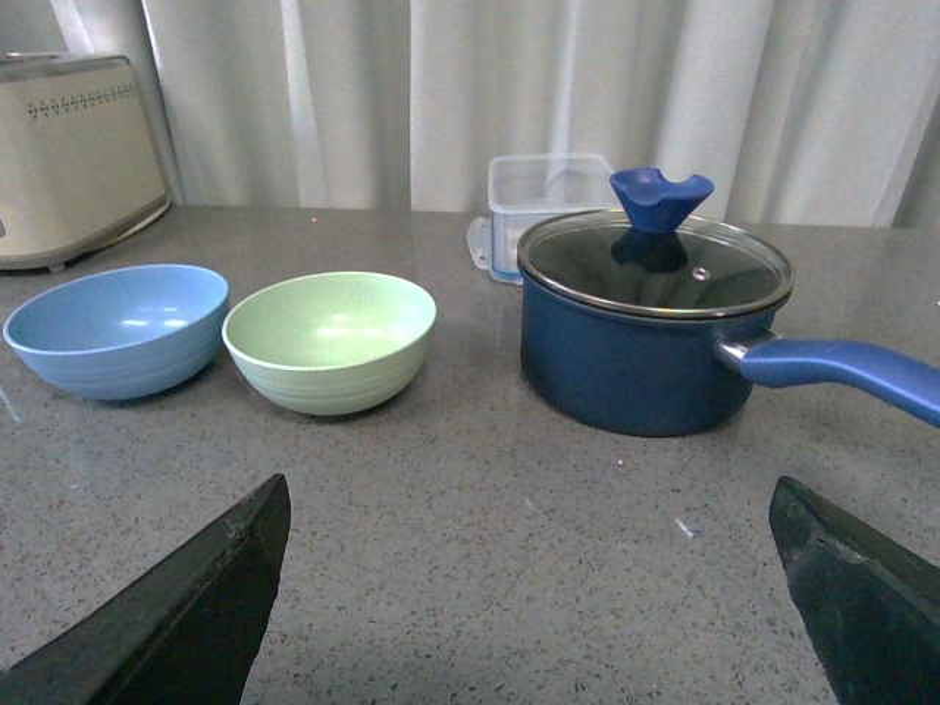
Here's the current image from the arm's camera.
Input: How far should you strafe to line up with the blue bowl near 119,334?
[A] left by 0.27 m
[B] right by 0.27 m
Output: A
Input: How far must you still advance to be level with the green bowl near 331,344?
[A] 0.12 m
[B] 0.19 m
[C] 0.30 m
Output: C
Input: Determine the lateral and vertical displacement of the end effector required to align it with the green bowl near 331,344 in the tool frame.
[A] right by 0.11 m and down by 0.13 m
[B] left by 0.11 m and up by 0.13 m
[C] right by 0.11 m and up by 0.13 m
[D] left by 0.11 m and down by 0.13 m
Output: D
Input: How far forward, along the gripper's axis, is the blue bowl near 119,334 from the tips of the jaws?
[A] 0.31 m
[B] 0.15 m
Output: A
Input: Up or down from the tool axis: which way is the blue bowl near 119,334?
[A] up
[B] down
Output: B
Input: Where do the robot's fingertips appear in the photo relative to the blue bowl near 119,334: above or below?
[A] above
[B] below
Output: B
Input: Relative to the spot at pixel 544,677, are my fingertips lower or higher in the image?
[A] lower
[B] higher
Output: B
